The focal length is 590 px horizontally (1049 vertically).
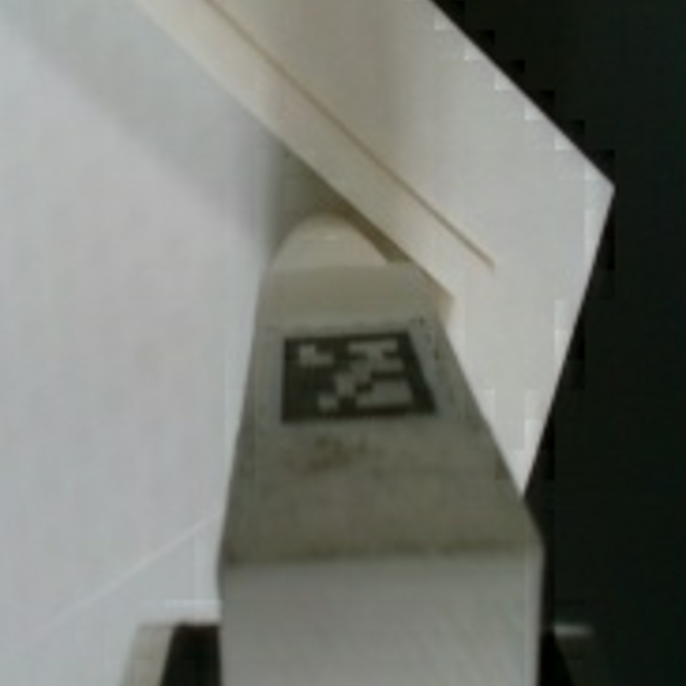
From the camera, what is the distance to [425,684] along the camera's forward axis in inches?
2.55

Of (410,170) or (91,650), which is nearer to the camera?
(410,170)

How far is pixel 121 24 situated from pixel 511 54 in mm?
97

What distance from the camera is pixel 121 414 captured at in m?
0.15

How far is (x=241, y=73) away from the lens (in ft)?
0.39

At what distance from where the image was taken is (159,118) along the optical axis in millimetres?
142

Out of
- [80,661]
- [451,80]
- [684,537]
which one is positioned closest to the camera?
[451,80]

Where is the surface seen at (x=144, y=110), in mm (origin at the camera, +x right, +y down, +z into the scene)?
(-48, -32, 142)

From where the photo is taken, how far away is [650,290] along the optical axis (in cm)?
16.7

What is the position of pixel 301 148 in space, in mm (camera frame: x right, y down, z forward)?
(-9, -23, 123)

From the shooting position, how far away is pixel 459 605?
6.3 cm

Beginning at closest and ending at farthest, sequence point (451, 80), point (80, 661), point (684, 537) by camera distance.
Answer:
1. point (451, 80)
2. point (80, 661)
3. point (684, 537)

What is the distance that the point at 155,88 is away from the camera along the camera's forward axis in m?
0.14

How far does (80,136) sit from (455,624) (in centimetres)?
11.6

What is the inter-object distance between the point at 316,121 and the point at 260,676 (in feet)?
0.25

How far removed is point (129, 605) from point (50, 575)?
20 millimetres

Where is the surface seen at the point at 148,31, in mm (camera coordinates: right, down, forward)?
(-46, -42, 140)

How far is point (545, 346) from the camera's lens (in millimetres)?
134

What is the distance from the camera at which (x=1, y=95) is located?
136mm

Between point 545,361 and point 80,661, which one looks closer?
point 545,361

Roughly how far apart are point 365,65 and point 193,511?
0.08 metres

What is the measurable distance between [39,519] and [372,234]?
0.310ft

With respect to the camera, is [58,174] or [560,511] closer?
[58,174]
